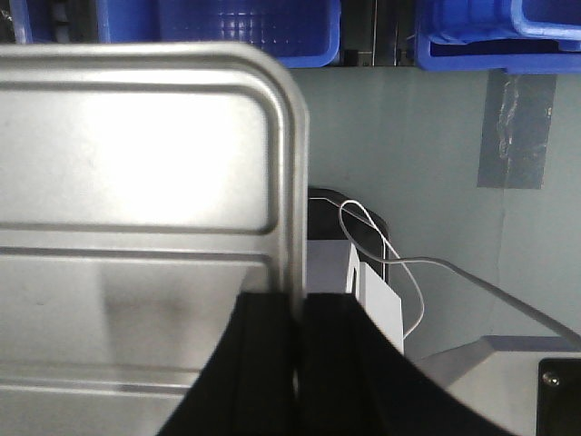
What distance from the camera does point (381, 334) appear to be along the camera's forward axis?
0.097m

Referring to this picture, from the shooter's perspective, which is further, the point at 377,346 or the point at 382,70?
the point at 382,70

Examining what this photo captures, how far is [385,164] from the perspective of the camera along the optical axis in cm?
98.4

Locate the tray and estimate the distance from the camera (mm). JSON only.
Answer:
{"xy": [137, 136], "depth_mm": 124}

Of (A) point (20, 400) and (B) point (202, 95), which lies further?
(A) point (20, 400)

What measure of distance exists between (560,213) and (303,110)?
40.18 inches

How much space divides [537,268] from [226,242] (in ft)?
3.442

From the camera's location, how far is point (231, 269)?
5.20 inches

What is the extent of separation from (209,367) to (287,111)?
65 mm

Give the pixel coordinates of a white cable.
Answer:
[387,261]

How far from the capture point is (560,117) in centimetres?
95.2

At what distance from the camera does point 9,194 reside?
0.432 ft

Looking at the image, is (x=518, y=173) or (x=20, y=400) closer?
(x=20, y=400)

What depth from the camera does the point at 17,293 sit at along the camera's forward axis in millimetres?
142

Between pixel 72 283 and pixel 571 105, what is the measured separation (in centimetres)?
108.7

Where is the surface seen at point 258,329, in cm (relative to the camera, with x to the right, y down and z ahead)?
(-0.7, 2.8, 10.0)

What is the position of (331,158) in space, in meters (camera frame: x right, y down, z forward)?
(0.099, -0.109, 1.080)

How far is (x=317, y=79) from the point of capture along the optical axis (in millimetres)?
1085

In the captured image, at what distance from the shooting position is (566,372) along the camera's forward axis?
31.0 centimetres
